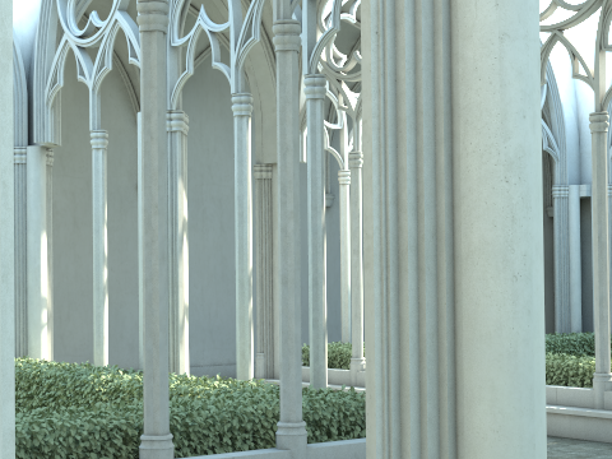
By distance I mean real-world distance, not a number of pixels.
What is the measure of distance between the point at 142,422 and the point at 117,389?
13.2 feet

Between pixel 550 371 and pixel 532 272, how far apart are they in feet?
40.5

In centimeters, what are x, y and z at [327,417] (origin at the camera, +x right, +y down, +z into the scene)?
(18, 163, 981)

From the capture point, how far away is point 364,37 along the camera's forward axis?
363 centimetres

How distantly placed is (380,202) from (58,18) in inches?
536

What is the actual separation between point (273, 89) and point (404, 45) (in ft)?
52.0

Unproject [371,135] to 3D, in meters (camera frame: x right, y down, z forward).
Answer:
(0.20, -0.29, 3.59)

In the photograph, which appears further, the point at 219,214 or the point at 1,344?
the point at 219,214

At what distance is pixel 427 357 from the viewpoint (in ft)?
11.6

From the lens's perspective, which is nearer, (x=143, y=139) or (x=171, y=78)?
(x=143, y=139)

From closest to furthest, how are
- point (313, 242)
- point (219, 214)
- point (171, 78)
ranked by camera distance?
point (313, 242) < point (171, 78) < point (219, 214)

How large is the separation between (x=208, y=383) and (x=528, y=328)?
8734 millimetres

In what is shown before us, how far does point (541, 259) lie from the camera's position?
11.7 feet

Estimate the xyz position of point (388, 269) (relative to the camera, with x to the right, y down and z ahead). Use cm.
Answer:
(26, 13, 357)

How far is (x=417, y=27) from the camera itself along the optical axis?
3617mm

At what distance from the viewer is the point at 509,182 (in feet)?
11.5

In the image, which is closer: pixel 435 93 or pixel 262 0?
pixel 435 93

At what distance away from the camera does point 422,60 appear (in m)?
3.60

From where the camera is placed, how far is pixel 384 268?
11.7 feet

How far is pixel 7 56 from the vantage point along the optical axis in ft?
9.25

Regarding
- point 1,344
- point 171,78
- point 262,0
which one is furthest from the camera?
point 171,78

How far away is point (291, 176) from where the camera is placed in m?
9.20

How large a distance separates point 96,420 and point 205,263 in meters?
15.4
